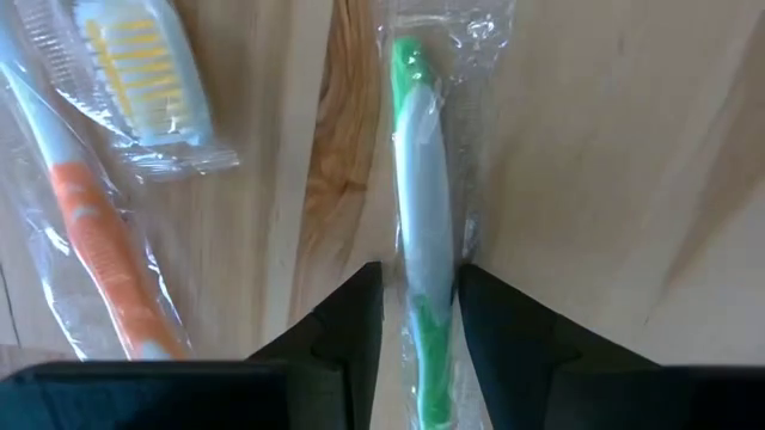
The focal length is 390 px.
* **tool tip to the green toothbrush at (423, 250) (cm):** 1.8
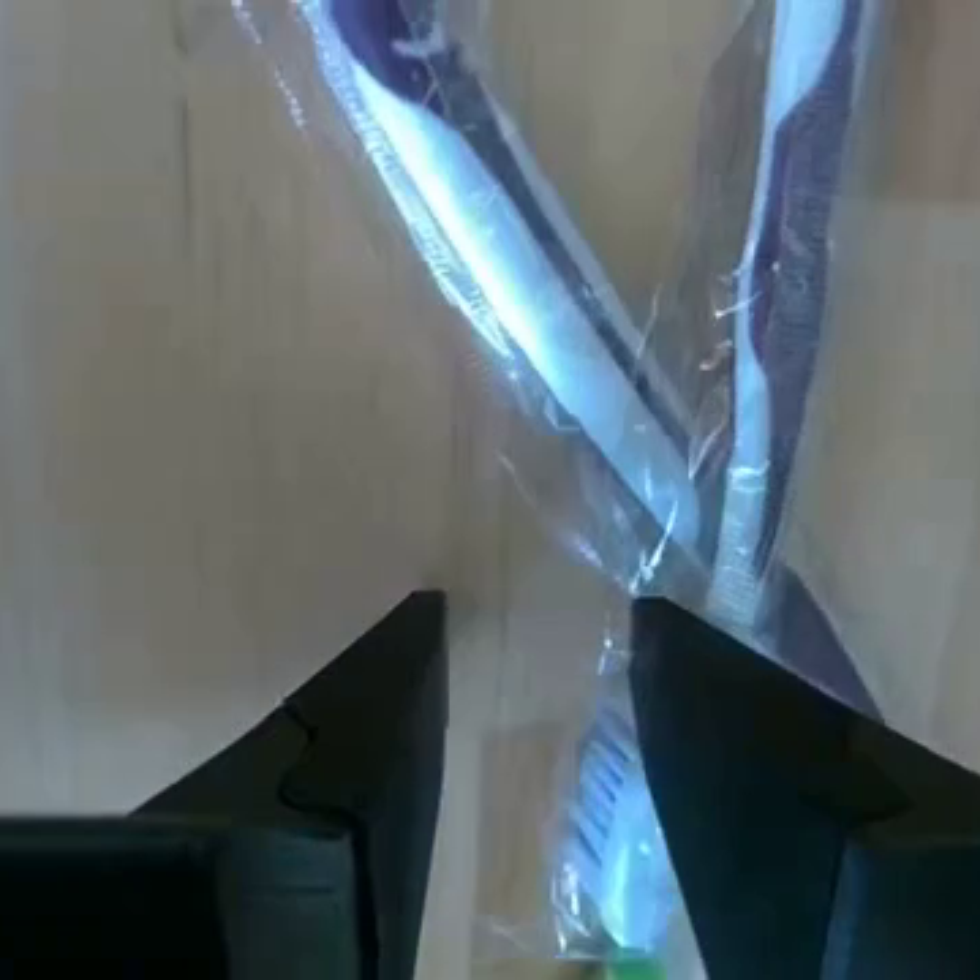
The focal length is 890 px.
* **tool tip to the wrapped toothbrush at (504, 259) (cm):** 4.7
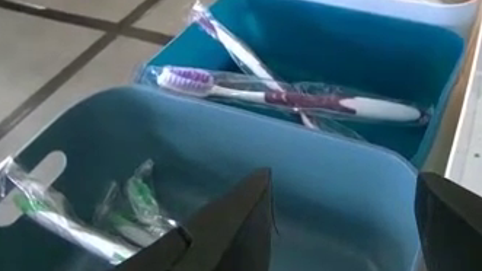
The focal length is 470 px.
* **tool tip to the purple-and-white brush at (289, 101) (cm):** 19.6
